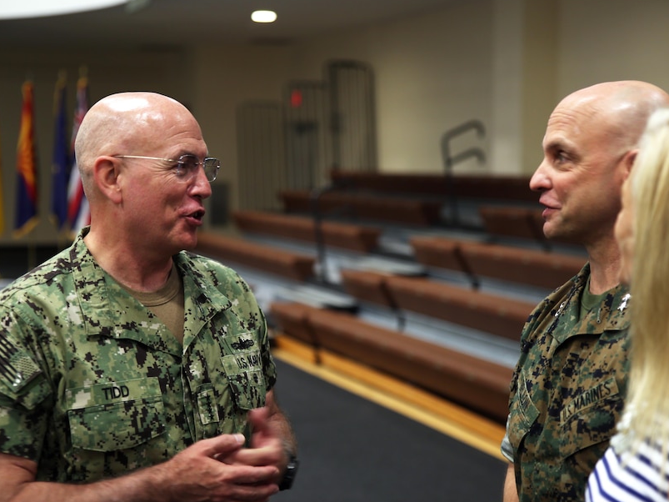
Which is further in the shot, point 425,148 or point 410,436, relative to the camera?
point 425,148

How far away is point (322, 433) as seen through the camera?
533cm

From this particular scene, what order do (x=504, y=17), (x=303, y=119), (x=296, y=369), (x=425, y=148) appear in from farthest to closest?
(x=303, y=119)
(x=425, y=148)
(x=504, y=17)
(x=296, y=369)

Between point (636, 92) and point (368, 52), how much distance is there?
417 inches

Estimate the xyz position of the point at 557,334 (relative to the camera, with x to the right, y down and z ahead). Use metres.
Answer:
(0.41, 0.15, 1.59)

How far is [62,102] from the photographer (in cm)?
1029

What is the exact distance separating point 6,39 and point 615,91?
12.7 m

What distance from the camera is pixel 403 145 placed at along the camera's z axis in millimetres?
11354

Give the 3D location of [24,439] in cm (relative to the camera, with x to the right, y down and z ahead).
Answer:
(-53, 32, 150)

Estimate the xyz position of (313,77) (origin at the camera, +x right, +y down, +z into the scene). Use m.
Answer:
(-0.31, -2.60, 13.29)

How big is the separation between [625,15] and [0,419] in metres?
7.32

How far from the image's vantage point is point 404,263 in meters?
8.41

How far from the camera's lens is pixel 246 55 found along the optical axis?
45.3ft

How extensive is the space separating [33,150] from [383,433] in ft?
23.8

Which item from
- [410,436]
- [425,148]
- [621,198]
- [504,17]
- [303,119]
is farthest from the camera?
[303,119]

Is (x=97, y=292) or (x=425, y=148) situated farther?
(x=425, y=148)

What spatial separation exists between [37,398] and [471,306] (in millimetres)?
4643

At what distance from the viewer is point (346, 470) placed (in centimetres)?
470

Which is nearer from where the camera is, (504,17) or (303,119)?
(504,17)

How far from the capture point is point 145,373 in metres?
1.63

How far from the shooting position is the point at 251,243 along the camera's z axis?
35.7 feet

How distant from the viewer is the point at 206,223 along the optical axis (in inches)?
541

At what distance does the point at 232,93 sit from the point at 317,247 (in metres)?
4.84
